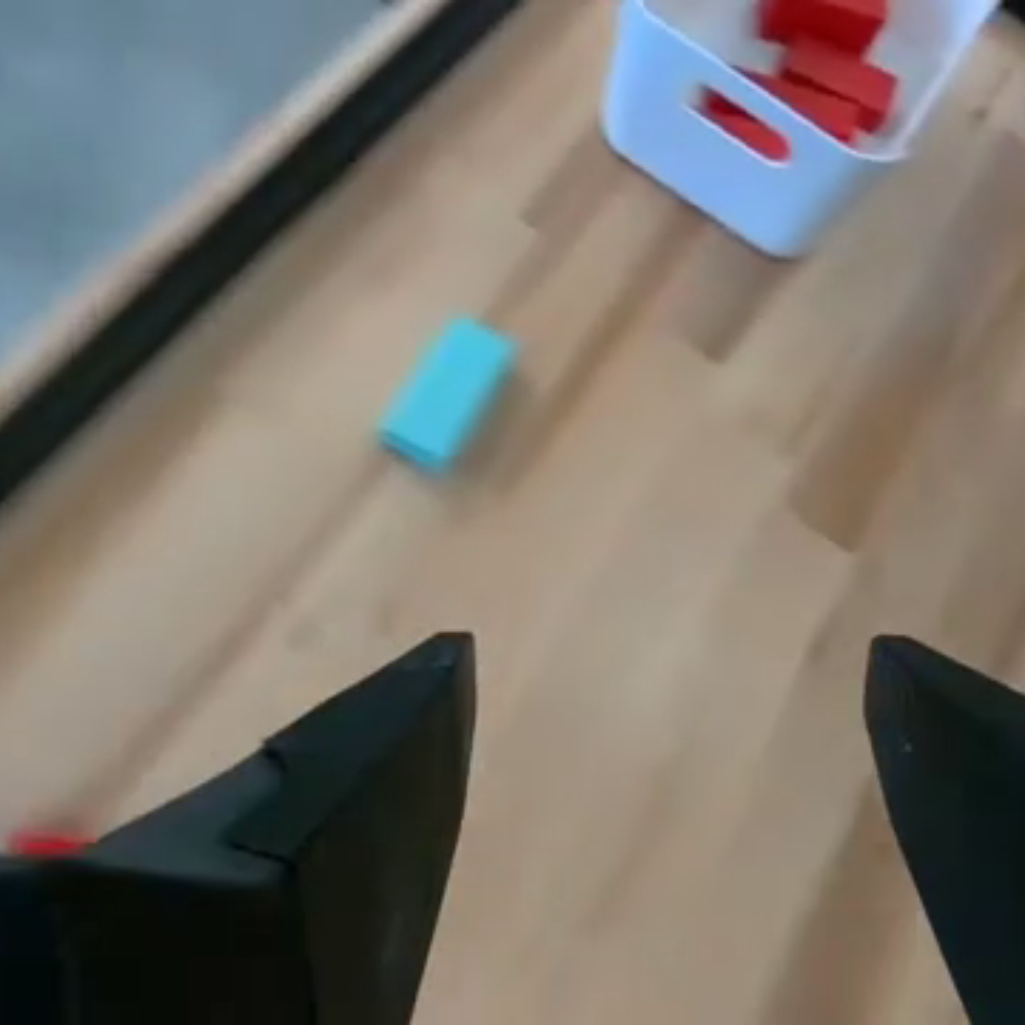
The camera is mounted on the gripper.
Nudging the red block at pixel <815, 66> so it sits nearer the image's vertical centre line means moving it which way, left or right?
Left

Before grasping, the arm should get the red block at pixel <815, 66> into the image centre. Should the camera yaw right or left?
Right

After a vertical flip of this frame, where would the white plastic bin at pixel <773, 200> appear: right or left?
Right

